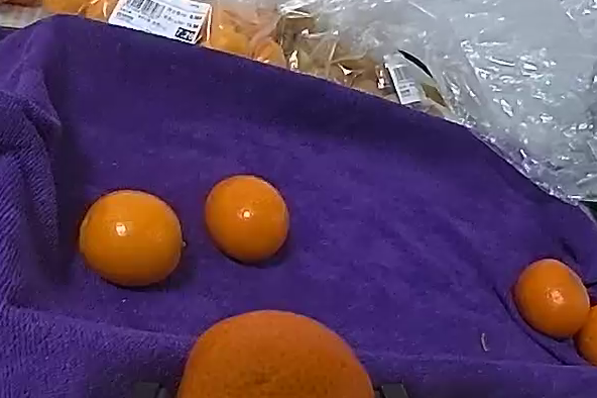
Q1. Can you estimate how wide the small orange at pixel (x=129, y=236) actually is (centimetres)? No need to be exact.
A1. 3 centimetres

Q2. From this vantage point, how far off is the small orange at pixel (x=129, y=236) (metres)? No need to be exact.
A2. 0.20 metres

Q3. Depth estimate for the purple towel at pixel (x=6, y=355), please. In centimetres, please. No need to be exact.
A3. 14 centimetres

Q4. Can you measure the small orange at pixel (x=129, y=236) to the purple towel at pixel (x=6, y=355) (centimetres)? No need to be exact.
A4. 7 centimetres

